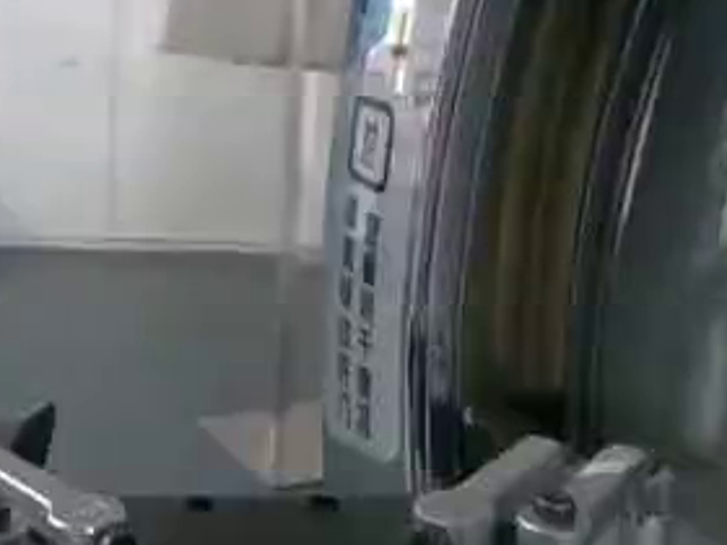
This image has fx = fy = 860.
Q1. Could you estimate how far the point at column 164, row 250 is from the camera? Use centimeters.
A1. Roughly 329.8 cm.

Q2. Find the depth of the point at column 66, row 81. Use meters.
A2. Close to 2.991 m.

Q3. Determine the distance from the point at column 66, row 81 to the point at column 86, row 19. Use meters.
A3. roughly 0.240 m

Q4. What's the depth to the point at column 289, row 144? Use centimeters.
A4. Estimated at 144.3 cm.

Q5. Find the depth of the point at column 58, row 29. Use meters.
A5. Roughly 2.950 m.

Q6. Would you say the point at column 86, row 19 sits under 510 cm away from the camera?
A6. yes

